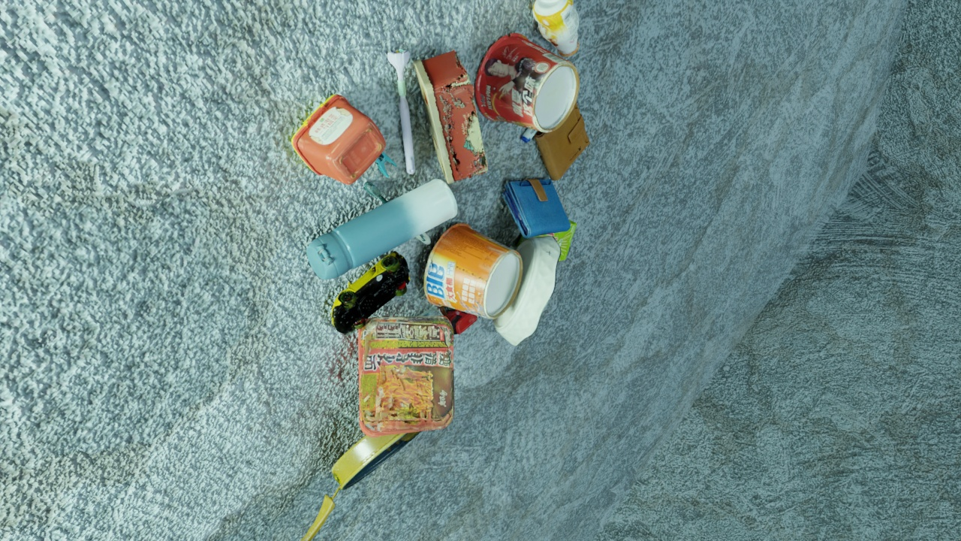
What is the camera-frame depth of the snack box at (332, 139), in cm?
85.0
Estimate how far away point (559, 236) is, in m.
1.365
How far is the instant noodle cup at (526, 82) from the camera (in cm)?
105.0
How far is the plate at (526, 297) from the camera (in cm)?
123.4
